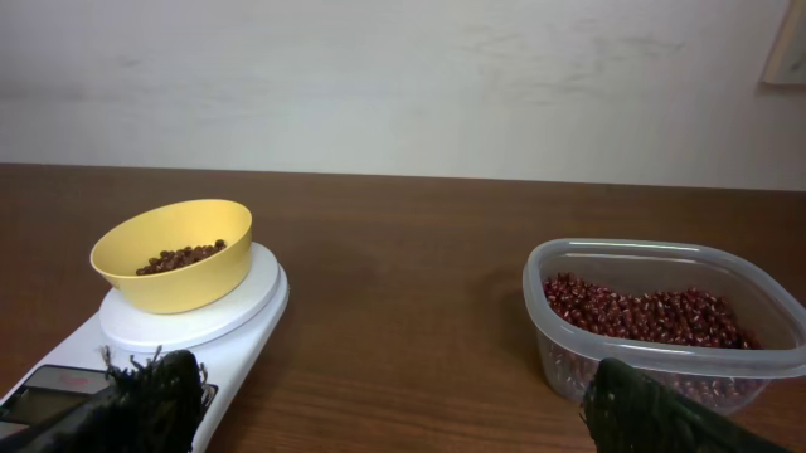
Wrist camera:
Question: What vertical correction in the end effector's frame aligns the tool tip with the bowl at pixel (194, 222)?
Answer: Down: 8.4 cm

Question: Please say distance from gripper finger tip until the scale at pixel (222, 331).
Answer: 25.2 cm

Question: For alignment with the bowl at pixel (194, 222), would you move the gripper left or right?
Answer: Left

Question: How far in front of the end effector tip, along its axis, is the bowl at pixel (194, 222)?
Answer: 27.4 cm

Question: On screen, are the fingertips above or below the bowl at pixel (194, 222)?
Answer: Below

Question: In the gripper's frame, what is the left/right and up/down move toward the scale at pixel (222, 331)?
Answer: Left: 13.4 cm; down: 12.7 cm

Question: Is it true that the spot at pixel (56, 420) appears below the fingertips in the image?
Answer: Yes

